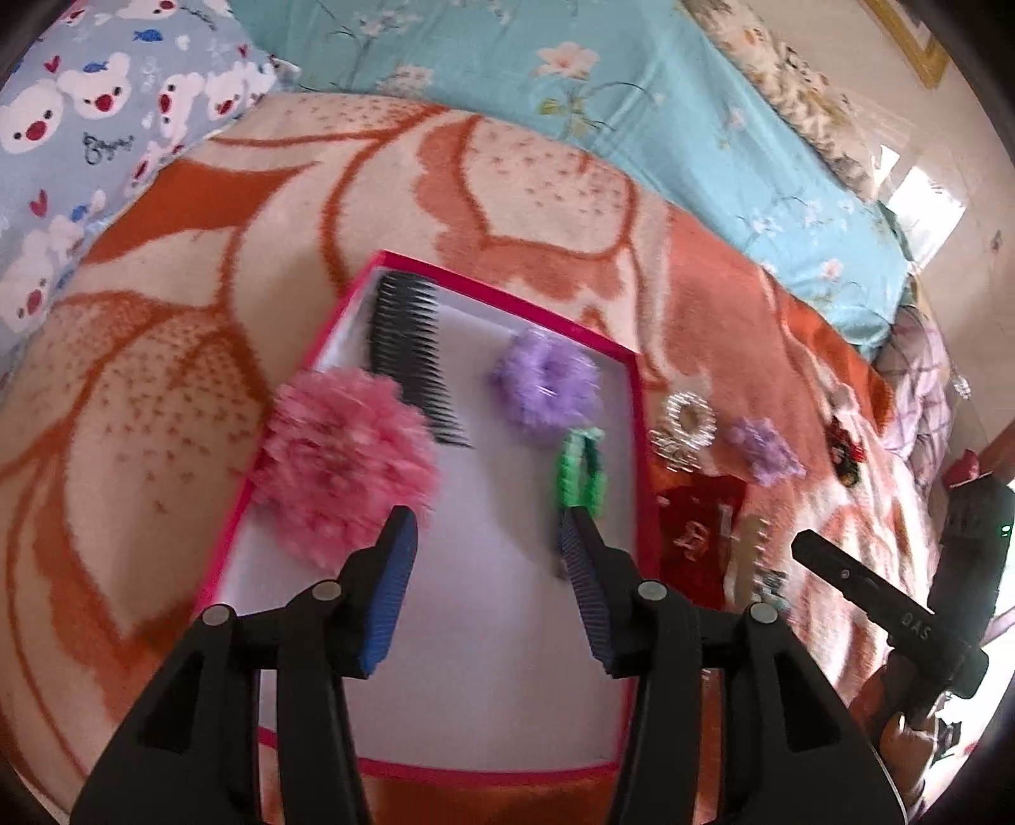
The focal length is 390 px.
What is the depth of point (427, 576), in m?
0.179
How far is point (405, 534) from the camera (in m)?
0.106
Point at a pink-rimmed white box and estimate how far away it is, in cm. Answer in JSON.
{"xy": [488, 688], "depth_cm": 15.9}
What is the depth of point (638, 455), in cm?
24.8
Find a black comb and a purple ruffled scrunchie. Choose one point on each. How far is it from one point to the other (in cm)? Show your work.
Black comb: pixel (403, 325), depth ≈ 24.0 cm
Purple ruffled scrunchie: pixel (544, 379), depth ≈ 23.7 cm
Offset across the image ≈ 9.5 cm
Depth offset = 24.0 - 23.7 = 0.3 cm
Straight-line distance = sqrt(offset across the image^2 + depth offset^2) = sqrt(9.5^2 + 0.3^2) = 9.5 cm
